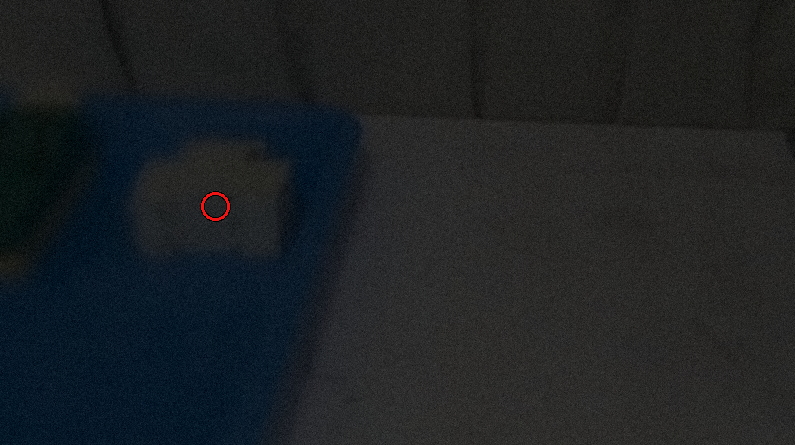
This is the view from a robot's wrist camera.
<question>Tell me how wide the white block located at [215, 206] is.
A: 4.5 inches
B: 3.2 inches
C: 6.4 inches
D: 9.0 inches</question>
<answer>B</answer>
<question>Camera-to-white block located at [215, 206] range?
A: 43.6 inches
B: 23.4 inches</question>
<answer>B</answer>
